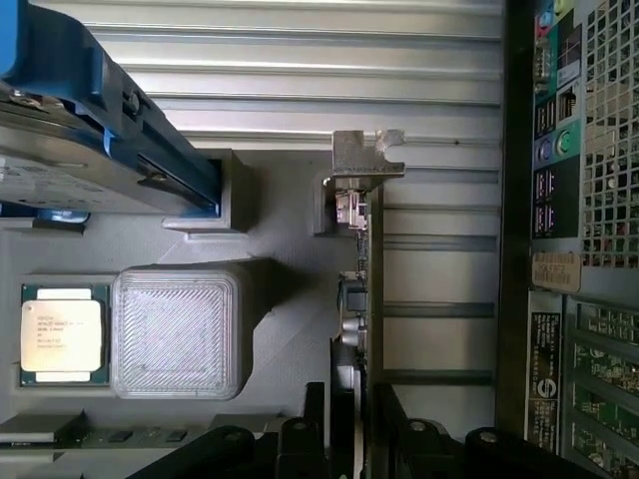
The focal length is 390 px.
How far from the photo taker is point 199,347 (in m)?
0.082

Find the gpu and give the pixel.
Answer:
(366, 280)

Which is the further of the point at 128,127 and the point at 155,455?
the point at 155,455

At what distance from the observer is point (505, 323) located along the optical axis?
212 millimetres

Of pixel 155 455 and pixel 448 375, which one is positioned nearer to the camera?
pixel 155 455

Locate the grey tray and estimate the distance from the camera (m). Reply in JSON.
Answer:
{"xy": [291, 349], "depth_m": 0.224}

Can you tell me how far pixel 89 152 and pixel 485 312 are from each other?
0.704 feet

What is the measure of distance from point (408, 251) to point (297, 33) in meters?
0.147

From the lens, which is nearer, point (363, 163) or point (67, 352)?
point (363, 163)

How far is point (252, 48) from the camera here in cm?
23.4

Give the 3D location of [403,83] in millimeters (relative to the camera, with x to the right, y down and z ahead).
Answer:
(51, -96, 234)

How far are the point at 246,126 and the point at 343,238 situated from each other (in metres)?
0.088

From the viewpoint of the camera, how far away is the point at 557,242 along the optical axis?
188 mm

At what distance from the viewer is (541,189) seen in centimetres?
20.4

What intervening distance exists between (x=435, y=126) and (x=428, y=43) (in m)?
0.051

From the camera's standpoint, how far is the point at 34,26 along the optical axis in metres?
0.065

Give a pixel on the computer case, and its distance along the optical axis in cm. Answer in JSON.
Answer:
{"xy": [569, 150], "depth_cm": 18.2}

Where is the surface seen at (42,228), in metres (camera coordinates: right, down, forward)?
(-0.137, -0.008, 0.192)

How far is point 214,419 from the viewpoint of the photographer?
0.217 meters

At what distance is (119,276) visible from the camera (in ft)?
0.273

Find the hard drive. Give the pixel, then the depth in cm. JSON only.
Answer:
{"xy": [70, 131], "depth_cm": 9.0}
